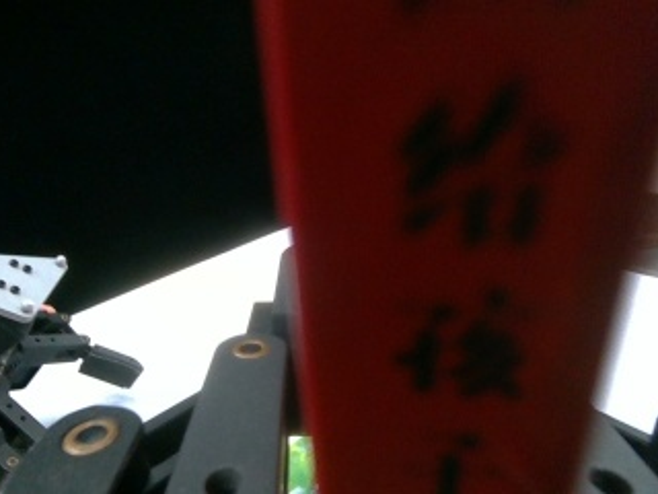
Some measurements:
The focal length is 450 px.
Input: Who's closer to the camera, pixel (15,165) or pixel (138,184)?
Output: pixel (15,165)
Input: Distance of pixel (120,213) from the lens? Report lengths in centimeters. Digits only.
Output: 116.9
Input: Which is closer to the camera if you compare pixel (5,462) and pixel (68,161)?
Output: pixel (5,462)
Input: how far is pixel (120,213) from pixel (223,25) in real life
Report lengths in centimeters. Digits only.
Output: 58.7
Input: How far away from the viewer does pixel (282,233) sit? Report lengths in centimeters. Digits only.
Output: 57.7
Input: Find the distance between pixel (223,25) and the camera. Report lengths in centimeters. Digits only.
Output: 122.2
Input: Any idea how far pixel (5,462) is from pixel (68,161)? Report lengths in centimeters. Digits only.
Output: 101.7
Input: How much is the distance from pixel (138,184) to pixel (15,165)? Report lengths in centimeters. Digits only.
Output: 28.2
